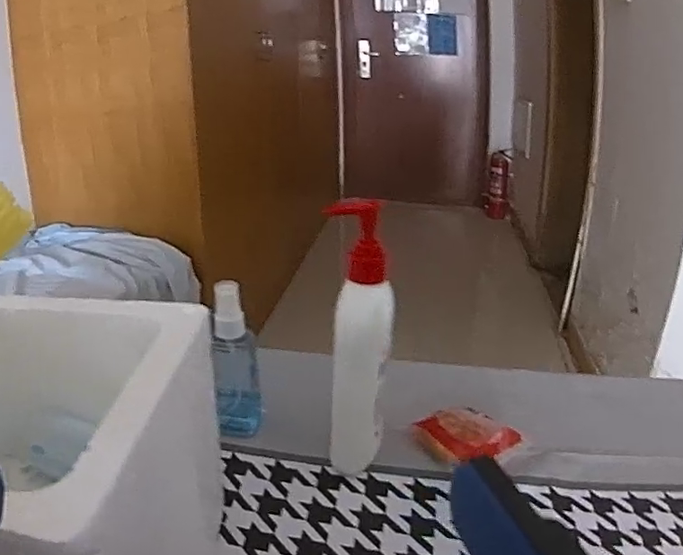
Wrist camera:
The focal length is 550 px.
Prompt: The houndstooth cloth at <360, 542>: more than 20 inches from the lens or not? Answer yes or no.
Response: No.

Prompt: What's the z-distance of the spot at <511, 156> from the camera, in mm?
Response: 3549

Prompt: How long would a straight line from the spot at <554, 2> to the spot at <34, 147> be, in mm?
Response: 2319

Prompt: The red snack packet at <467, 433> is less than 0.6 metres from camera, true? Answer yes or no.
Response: Yes.

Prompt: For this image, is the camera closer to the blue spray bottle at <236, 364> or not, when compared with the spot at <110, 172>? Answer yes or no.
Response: Yes.

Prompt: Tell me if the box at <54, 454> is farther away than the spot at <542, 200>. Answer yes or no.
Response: No.

